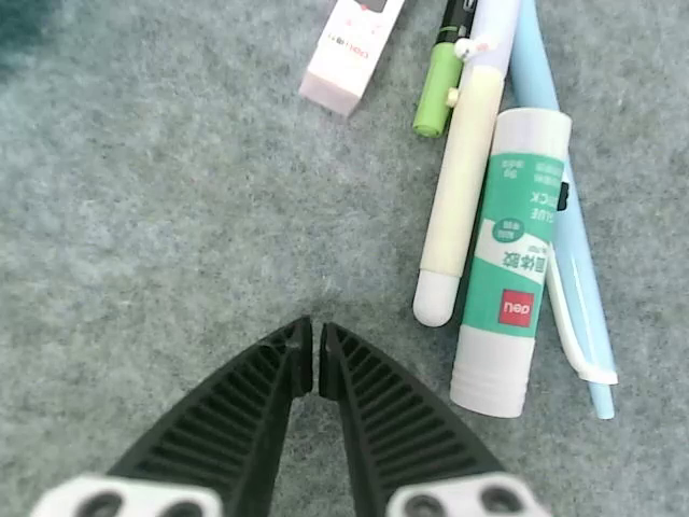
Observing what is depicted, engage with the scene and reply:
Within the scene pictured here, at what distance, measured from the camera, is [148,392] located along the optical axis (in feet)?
0.42

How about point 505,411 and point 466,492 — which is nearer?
point 466,492

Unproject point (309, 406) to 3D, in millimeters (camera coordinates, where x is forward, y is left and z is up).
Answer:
(135, 13, -41)

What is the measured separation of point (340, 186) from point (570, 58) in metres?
0.09

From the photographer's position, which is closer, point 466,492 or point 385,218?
point 466,492

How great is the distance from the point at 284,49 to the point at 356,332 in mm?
83

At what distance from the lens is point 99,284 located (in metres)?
0.13

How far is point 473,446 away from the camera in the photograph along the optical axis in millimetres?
85

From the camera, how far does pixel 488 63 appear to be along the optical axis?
0.13 metres

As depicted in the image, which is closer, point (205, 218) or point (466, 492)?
point (466, 492)

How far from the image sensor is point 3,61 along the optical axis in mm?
123

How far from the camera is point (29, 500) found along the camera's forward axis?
12.1 cm

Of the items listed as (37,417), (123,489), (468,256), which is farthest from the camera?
(468,256)

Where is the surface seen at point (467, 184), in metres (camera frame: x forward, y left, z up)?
(0.132, -0.031, 0.020)

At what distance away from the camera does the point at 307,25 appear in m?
0.14

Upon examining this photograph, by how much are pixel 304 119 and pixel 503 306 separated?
7.6 cm

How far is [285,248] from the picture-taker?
5.36 inches

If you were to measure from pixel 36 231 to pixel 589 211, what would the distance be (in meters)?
0.16

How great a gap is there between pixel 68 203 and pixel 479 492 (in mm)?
117

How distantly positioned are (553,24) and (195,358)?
0.494 ft

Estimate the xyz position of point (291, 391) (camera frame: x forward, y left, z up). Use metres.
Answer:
(0.113, 0.015, -0.031)

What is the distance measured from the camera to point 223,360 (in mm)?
131

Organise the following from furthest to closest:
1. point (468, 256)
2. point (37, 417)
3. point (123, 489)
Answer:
1. point (468, 256)
2. point (37, 417)
3. point (123, 489)
